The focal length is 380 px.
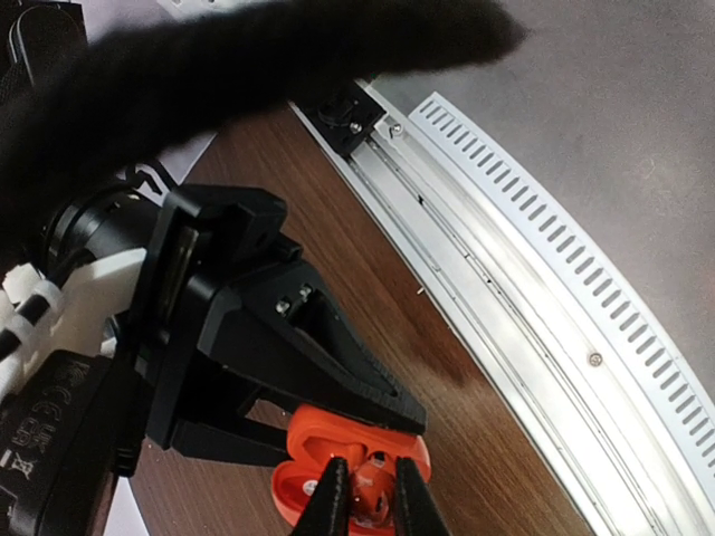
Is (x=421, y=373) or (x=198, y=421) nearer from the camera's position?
(x=198, y=421)

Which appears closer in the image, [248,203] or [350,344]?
[248,203]

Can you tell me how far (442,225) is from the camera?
31.8 centimetres

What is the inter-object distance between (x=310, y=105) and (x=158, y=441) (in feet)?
1.315

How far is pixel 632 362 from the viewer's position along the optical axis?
0.729 ft

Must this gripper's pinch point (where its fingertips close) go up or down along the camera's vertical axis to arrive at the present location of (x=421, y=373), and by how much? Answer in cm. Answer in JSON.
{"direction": "down", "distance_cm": 2.6}

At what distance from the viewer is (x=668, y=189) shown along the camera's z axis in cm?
22.0

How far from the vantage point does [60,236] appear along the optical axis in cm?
10.8

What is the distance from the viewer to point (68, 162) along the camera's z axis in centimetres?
11.9

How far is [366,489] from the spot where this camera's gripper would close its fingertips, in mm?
5

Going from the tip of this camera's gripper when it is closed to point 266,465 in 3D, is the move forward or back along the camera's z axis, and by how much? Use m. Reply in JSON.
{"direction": "forward", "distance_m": 0.020}

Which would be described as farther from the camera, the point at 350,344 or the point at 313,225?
the point at 313,225

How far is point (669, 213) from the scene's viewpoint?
0.717ft

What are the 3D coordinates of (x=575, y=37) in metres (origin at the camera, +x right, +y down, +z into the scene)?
(0.198, -0.230, 0.268)

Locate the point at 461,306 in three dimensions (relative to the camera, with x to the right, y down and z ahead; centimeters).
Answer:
(7.7, 2.2, 30.0)

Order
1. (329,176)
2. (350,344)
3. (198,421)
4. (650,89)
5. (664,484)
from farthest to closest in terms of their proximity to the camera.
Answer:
(329,176) > (650,89) > (664,484) > (350,344) > (198,421)

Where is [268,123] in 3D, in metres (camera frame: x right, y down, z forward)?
(-0.133, -0.212, 0.469)

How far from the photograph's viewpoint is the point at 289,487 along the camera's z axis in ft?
0.337

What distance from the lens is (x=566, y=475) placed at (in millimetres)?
233

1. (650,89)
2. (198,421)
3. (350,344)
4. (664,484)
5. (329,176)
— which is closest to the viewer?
(198,421)

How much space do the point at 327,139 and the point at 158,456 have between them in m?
0.552

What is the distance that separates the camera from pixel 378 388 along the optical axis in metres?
0.127

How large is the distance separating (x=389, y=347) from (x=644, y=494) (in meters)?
0.250

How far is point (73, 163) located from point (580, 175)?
1.077 ft

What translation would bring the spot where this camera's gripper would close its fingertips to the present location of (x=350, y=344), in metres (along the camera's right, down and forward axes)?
(-0.007, -0.029, 0.042)

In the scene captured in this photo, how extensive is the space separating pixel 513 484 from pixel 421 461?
7.83 inches

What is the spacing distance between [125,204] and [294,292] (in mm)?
73
